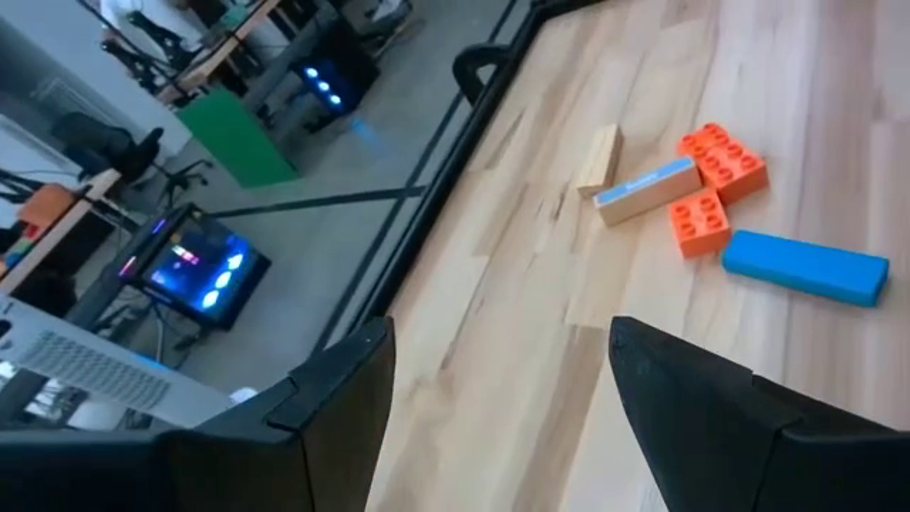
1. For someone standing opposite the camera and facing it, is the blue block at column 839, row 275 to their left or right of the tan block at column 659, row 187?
left
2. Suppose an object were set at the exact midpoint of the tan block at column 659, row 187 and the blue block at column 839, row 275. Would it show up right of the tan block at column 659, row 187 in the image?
yes
